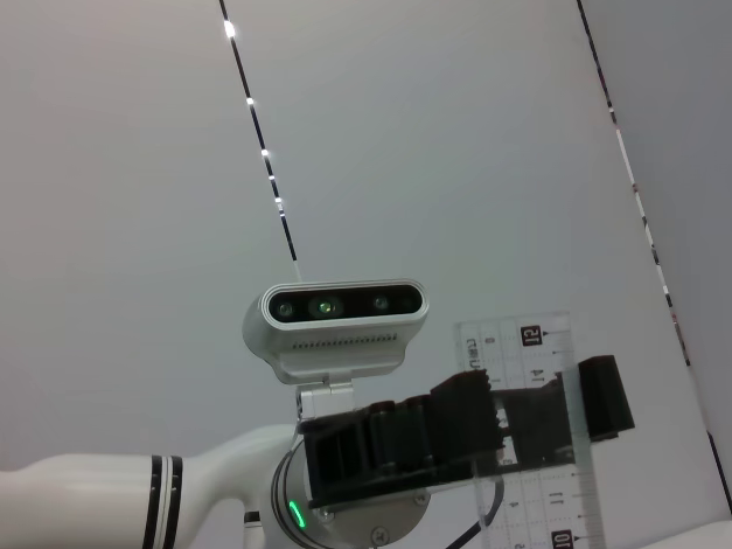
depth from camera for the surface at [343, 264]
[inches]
31.6 in
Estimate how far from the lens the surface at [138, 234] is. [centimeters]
77.6 cm
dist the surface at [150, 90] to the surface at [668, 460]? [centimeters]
71.7 cm
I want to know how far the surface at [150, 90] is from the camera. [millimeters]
787 mm
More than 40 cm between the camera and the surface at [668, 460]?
Yes
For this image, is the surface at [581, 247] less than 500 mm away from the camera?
No
